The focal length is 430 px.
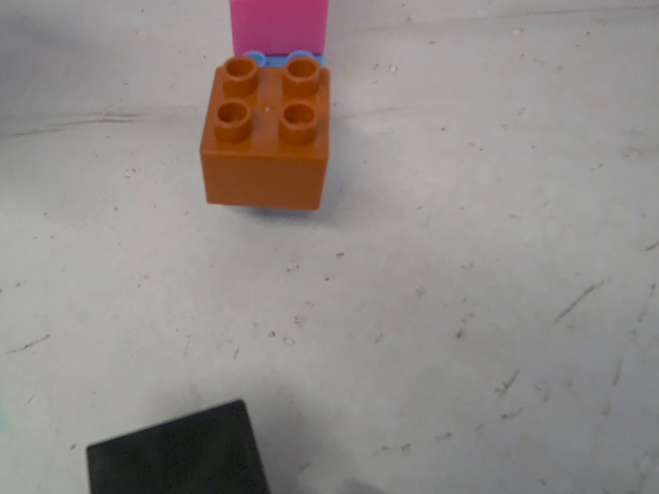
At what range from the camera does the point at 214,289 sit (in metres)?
0.127

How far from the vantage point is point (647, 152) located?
176mm

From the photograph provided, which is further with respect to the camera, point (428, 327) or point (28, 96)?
point (28, 96)

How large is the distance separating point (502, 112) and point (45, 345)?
0.565ft

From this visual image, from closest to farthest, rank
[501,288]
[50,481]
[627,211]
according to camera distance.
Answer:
[50,481]
[501,288]
[627,211]

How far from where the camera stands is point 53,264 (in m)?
0.124

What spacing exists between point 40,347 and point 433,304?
0.114 metres

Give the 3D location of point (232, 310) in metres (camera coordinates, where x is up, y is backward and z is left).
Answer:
(-0.017, -0.125, 0.029)

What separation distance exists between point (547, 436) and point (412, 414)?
1.19 inches

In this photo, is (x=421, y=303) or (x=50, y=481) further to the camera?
(x=421, y=303)

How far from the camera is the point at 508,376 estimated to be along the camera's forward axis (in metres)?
0.126

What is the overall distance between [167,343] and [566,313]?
0.358ft

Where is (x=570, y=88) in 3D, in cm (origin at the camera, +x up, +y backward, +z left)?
(5.2, -19.2, -8.2)

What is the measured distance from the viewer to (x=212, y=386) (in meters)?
0.111

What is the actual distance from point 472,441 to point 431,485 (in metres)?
0.015

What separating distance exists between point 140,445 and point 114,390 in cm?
3.7

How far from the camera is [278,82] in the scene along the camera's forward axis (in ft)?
0.391

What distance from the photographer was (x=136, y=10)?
8.04 inches

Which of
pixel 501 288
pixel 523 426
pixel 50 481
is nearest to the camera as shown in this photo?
pixel 50 481

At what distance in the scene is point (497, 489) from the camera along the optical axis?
11.0 cm

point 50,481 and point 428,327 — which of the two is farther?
point 428,327

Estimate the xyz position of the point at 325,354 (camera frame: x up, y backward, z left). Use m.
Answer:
(-0.028, -0.121, 0.002)

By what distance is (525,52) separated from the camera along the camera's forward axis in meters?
0.202
